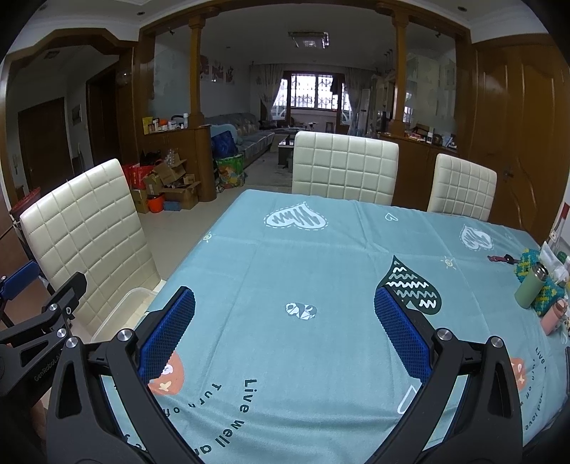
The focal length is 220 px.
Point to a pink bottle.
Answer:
(554, 318)

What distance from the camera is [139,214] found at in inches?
85.52

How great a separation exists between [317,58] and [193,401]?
5794mm

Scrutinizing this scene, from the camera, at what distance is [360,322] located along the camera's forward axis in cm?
31.8

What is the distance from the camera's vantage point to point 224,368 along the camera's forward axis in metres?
0.248

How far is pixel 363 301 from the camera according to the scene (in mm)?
357

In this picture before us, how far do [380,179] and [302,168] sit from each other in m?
0.295

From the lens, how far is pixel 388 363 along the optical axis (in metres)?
0.250

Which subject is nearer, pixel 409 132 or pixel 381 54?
pixel 409 132

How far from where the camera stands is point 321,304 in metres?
0.352

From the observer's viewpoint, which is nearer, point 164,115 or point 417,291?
point 417,291

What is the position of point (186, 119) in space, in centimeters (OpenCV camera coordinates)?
(-106.2, -119.7, 201.3)

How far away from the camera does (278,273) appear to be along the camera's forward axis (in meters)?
0.417

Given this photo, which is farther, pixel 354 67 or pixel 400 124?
pixel 354 67

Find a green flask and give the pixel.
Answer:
(531, 287)

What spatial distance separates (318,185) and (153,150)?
7.463 ft

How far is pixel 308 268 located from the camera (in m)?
0.430

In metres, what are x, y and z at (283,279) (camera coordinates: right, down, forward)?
(-0.001, 0.094, 0.403)

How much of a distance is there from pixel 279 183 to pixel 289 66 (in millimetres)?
4004
